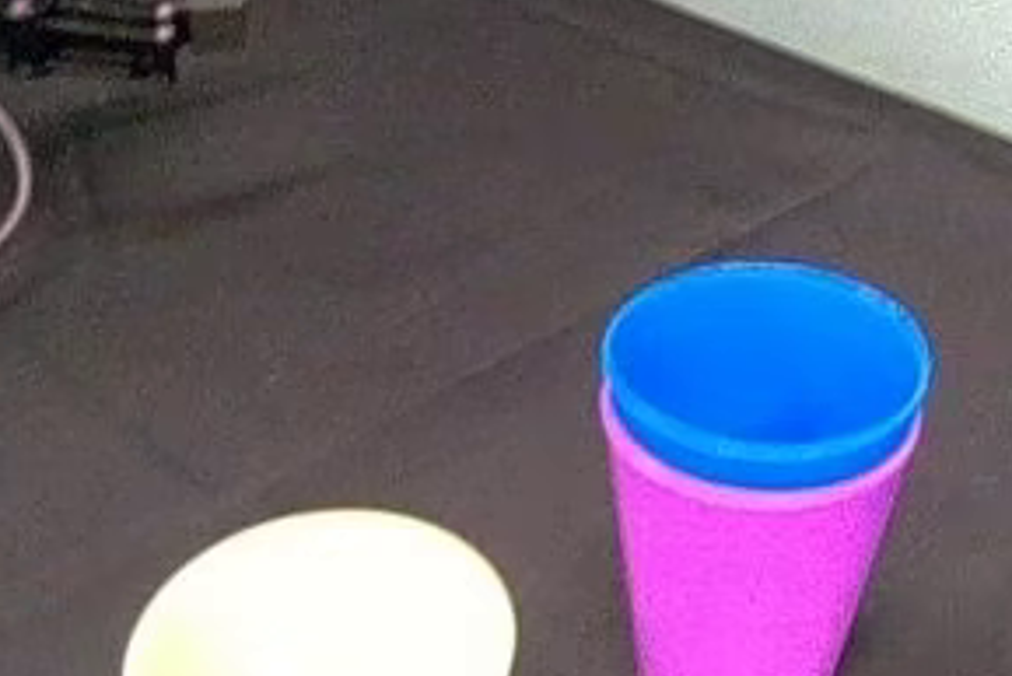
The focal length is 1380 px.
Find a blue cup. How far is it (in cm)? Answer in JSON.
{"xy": [768, 376], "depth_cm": 30.4}
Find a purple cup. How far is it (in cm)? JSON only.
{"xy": [744, 576], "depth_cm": 26.9}
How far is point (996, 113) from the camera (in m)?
0.854
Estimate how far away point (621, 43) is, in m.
0.620
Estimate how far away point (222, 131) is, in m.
0.562
